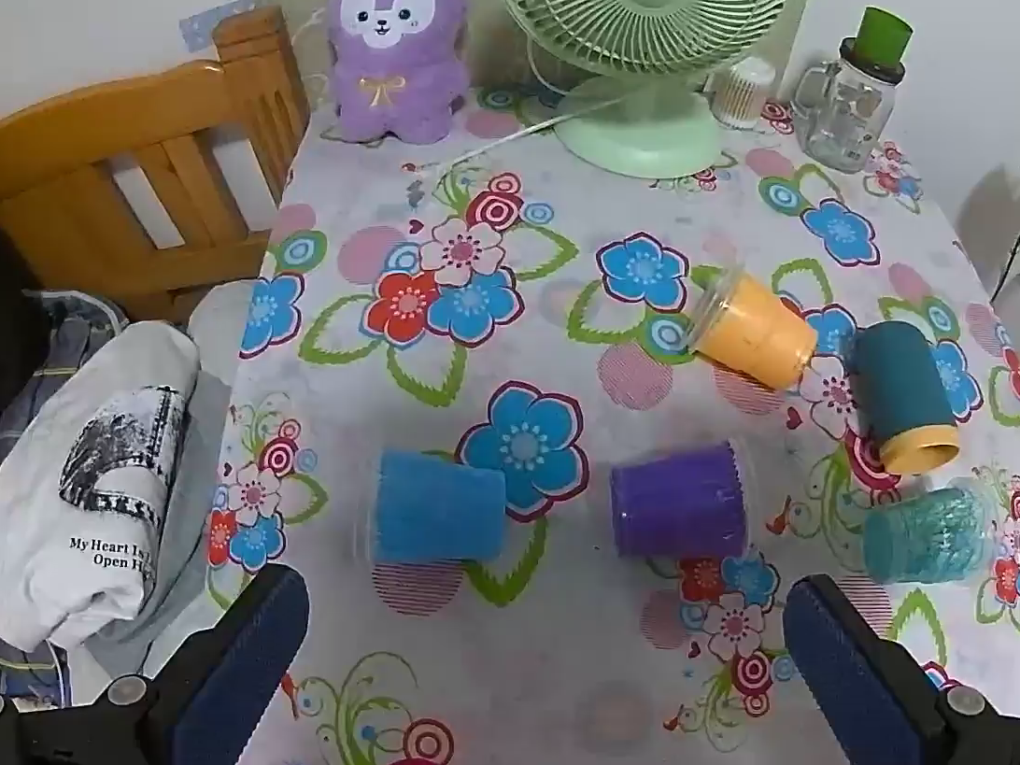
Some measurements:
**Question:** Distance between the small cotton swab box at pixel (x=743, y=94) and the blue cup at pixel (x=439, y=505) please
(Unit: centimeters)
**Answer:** 51.9

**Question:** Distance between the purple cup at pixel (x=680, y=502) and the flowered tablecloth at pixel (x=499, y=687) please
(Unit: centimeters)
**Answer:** 15.0

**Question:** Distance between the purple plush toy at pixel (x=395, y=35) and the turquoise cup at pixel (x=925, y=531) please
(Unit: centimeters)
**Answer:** 57.0

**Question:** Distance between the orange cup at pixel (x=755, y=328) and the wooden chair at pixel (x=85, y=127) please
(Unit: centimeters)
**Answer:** 74.4

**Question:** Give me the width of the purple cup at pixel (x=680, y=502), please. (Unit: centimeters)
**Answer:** 7.2

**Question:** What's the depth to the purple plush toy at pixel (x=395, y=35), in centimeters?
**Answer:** 42.7

